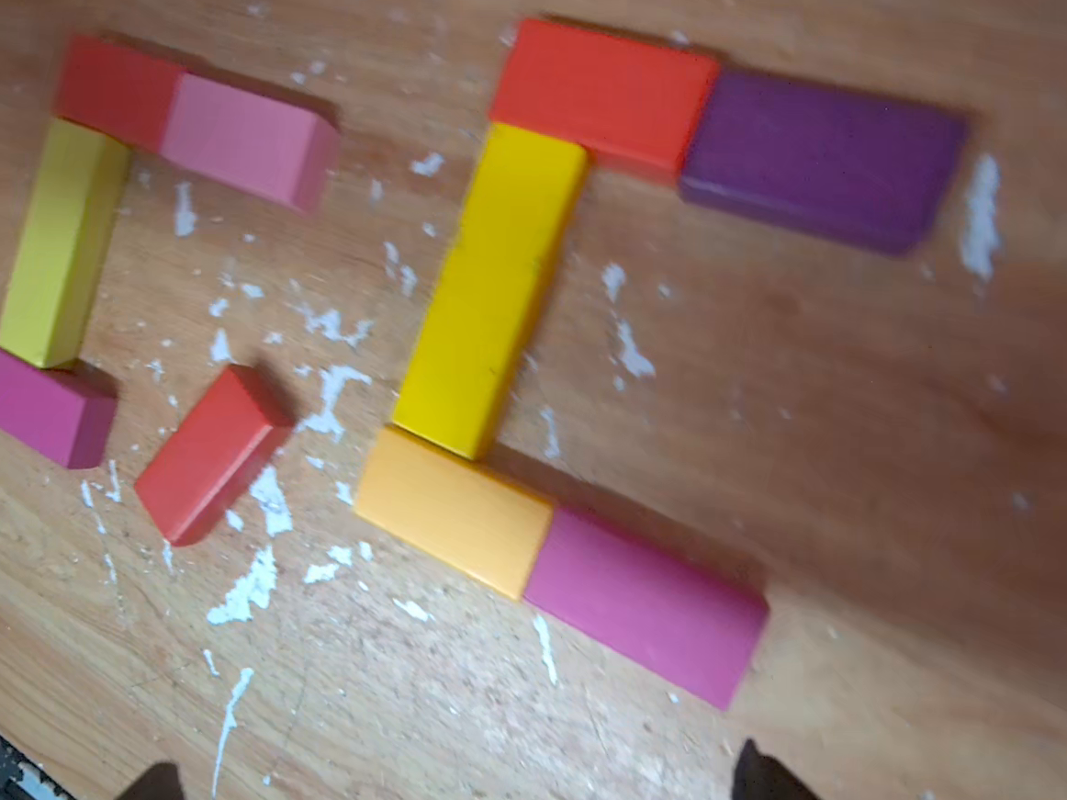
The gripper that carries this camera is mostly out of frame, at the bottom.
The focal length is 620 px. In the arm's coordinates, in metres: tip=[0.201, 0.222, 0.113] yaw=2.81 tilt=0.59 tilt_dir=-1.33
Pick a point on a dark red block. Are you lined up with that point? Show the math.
Dark red block: pixel (207, 464)
Going straight down, the gripper lands at: (577, 627)
Gap right in the image ≈ -0.129 m
Gap up in the image ≈ 0.046 m
Image right, in the arm's axes = (cos(yaw), sin(yaw)) = (cos(2.81), sin(2.81)) = (-0.946, 0.326)
Image up, in the arm's axes = (-sin(yaw), cos(yaw)) = (-0.326, -0.946)
Move = gap right × image right + gap up × image up = -0.129 × (-0.946, 0.326) + 0.046 × (-0.326, -0.946) = (0.107, -0.086) m
Goal = tip + move = (0.201, 0.222) + (0.107, -0.086) = (0.308, 0.136) m
Distance to move = √(0.107² + (-0.086)²) = 0.137 m
Lined up (within 0.02 m)? 0.137 ≥ 0.02, so no
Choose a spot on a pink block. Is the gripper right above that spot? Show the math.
Pink block: pixel (667, 613)
Going straight down, the gripper lands at: (577, 627)
Gap right in the image ≈ 0.026 m
Gap up in the image ≈ 0.009 m
Image right, in the arm's axes = (cos(yaw), sin(yaw)) = (cos(2.81), sin(2.81)) = (-0.946, 0.326)
Image up, in the arm's axes = (-sin(yaw), cos(yaw)) = (-0.326, -0.946)
Move = gap right × image right + gap up × image up = 0.026 × (-0.946, 0.326) + 0.009 × (-0.326, -0.946) = (-0.028, 0.000) m
Goal = tip + move = (0.201, 0.222) + (-0.028, 0.000) = (0.173, 0.222) m
Distance to move = √((-0.028)² + 0.000²) = 0.028 m
Lined up (within 0.02 m)? 0.028 ≥ 0.02, so no
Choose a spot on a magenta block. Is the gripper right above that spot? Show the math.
Magenta block: pixel (244, 139)
Going straight down, the gripper lands at: (577, 627)
Gap right in the image ≈ -0.112 m
Gap up in the image ≈ 0.150 m
Image right, in the arm's axes = (cos(yaw), sin(yaw)) = (cos(2.81), sin(2.81)) = (-0.946, 0.326)
Image up, in the arm's axes = (-sin(yaw), cos(yaw)) = (-0.326, -0.946)
Move = gap right × image right + gap up × image up = -0.112 × (-0.946, 0.326) + 0.150 × (-0.326, -0.946) = (0.057, -0.178) m
Goal = tip + move = (0.201, 0.222) + (0.057, -0.178) = (0.258, 0.044) m
Distance to move = √(0.057² + (-0.178)²) = 0.187 m
Lined up (within 0.02 m)? 0.187 ≥ 0.02, so no
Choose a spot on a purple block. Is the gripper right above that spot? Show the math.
Purple block: pixel (832, 162)
Going straight down, the gripper lands at: (577, 627)
Gap right in the image ≈ 0.066 m
Gap up in the image ≈ 0.117 m
Image right, in the arm's axes = (cos(yaw), sin(yaw)) = (cos(2.81), sin(2.81)) = (-0.946, 0.326)
Image up, in the arm's axes = (-sin(yaw), cos(yaw)) = (-0.326, -0.946)
Move = gap right × image right + gap up × image up = 0.066 × (-0.946, 0.326) + 0.117 × (-0.326, -0.946) = (-0.101, -0.089) m
Goal = tip + move = (0.201, 0.222) + (-0.101, -0.089) = (0.100, 0.133) m
Distance to move = √((-0.101)² + (-0.089)²) = 0.135 m
Lined up (within 0.02 m)? 0.135 ≥ 0.02, so no
